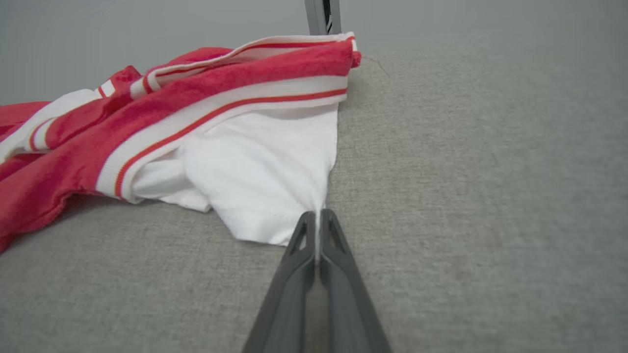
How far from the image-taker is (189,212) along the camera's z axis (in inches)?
4.76

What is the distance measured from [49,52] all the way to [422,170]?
0.902 meters

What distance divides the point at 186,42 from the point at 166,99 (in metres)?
0.530

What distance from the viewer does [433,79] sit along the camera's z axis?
0.548 ft

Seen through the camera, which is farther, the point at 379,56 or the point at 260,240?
the point at 379,56

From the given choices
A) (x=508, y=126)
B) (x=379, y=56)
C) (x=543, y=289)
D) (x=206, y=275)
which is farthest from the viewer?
(x=379, y=56)

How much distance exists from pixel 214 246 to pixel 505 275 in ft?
0.368

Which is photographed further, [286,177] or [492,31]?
[492,31]

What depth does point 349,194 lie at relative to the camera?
4.38 inches

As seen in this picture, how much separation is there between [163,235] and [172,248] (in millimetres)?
11

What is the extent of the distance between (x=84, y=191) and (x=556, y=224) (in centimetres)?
21.6

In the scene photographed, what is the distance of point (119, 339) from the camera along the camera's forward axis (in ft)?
0.289

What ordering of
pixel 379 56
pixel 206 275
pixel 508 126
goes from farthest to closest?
pixel 379 56
pixel 508 126
pixel 206 275

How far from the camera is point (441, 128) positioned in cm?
13.0

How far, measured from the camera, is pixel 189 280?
98mm

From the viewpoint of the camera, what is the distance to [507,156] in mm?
111

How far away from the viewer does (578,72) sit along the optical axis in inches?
5.97

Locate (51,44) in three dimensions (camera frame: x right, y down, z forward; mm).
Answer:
(-632, -366, 544)

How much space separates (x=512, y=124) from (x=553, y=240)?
0.232ft

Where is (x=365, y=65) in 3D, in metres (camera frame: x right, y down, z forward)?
(0.044, -0.107, 0.198)

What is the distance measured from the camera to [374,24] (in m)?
0.489

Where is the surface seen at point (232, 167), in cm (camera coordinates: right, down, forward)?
(-3.9, -1.3, 11.7)

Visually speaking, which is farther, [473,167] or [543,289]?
[473,167]
